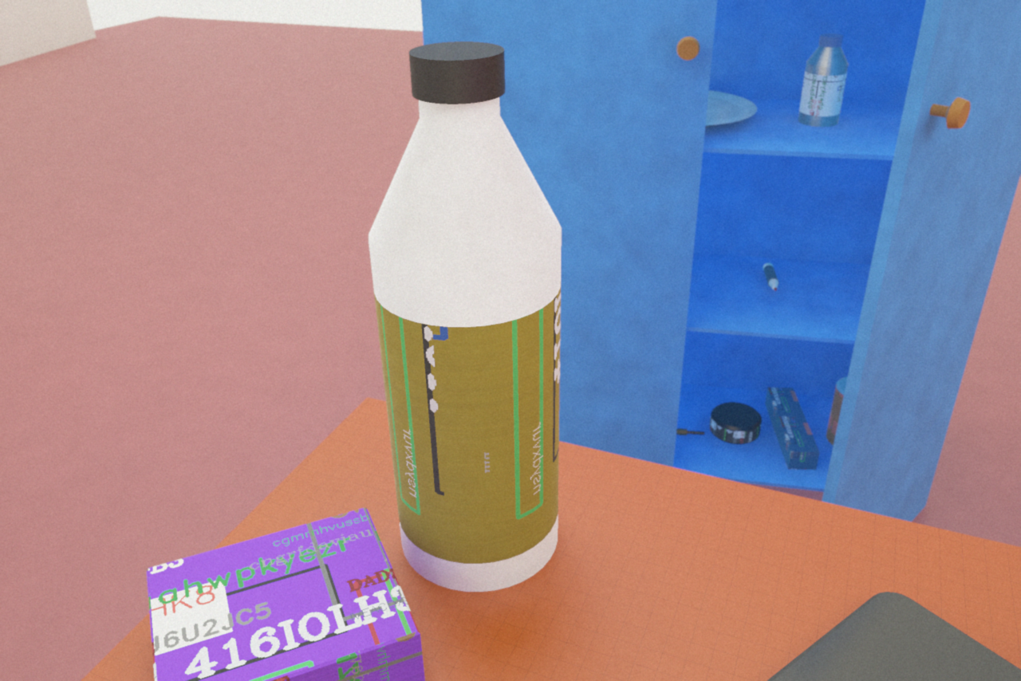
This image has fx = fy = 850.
### Let me know the length of the bottle. Report lengths in cm. Use a full sentence.
At full length, the bottle measures close to 20.4 centimeters.

### I'm curious how wide the bottle is. Report lengths in cm. Use a full sentence.
The physical width of the bottle comes out to 6.4 centimeters.

